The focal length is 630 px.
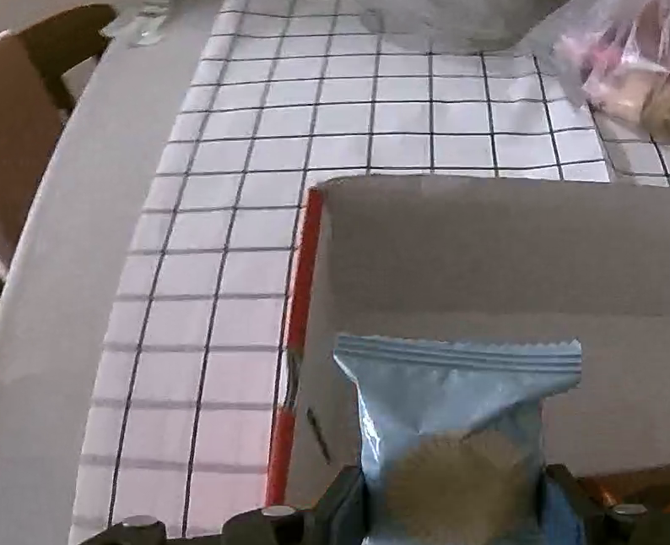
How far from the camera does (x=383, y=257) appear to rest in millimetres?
342

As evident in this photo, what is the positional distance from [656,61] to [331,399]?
1.118 feet

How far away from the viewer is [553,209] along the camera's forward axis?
0.997 ft

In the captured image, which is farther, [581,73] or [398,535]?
[581,73]

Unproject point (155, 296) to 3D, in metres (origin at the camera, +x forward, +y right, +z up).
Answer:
(0.413, -0.121, -0.014)

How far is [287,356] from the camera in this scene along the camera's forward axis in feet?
0.842

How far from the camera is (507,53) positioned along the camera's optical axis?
532 mm

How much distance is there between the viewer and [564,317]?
1.200 feet

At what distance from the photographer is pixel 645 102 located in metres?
0.438

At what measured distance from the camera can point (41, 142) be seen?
2.223 ft

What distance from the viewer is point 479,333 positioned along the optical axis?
0.367m

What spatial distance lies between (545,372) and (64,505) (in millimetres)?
313

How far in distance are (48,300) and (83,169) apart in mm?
131

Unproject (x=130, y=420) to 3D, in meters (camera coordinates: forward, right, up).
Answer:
(0.360, -0.125, -0.085)

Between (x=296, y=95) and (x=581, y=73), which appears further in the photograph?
(x=296, y=95)

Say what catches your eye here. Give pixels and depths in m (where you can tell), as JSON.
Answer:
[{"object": "checked tablecloth", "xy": [444, 104], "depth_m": 0.498}, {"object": "light blue snack packet", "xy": [460, 459], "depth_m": 0.130}, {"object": "brown packet", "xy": [662, 493]}]

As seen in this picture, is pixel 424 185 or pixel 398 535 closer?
pixel 398 535

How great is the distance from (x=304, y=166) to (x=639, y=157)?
0.846 feet
